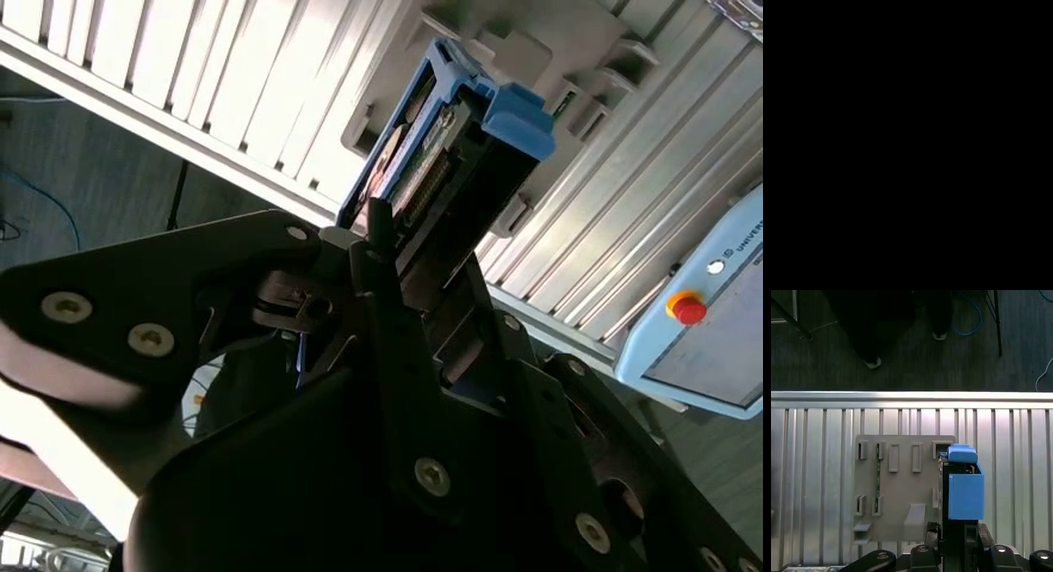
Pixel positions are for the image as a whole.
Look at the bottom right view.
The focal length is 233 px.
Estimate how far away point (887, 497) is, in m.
0.47
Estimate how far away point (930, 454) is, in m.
0.48
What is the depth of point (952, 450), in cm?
14.5
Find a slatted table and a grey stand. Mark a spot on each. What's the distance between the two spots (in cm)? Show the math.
Slatted table: pixel (1049, 484), depth ≈ 49.4 cm
Grey stand: pixel (901, 484), depth ≈ 47.4 cm
Difference across the image ≈ 31.1 cm
Depth difference = 49.4 − 47.4 = 2.0 cm
Total distance = √(difference across the image² + depth difference²) = √(31.1² + 2.0²) = 31.2 cm
